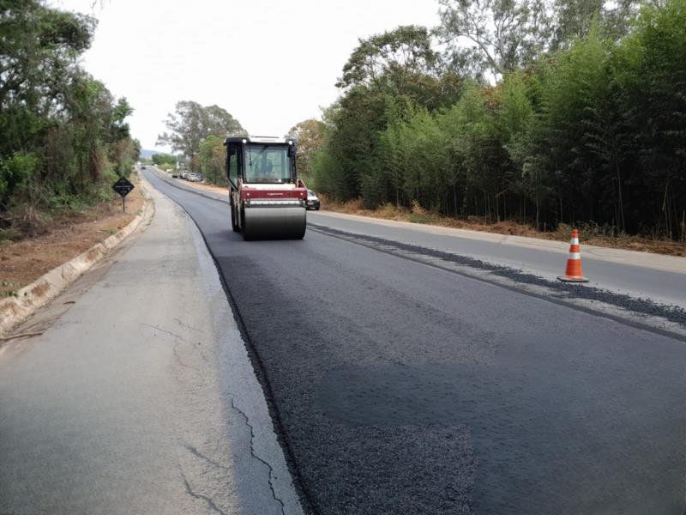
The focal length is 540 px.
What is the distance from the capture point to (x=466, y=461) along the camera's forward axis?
9.29 feet

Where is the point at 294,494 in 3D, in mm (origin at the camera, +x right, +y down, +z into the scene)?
(-232, 1134, 2584)

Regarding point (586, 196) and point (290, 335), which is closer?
point (290, 335)

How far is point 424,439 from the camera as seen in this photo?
309cm

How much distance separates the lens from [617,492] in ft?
8.29

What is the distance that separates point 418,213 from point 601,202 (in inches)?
439

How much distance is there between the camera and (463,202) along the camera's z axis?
2288 cm

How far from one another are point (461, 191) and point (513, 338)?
18.7 meters

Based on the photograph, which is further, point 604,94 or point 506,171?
point 506,171

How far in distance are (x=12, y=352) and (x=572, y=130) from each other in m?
13.3

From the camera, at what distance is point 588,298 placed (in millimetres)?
6977

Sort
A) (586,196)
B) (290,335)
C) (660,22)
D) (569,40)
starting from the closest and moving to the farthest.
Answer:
(290,335) < (660,22) < (586,196) < (569,40)

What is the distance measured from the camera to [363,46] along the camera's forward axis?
30.8m

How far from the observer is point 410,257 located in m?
11.1

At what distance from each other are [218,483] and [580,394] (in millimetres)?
2485

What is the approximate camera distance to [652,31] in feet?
37.2

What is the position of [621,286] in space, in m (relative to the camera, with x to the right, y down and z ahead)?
(4.11, 0.42, 7.97)

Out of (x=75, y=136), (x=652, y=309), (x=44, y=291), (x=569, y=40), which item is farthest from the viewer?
(x=569, y=40)

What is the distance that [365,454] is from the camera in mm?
2922

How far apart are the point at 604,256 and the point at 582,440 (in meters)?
9.53

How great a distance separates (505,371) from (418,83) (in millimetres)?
27695

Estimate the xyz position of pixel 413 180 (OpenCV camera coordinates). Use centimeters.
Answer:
(336, -365, 2566)

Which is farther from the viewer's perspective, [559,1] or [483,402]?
[559,1]
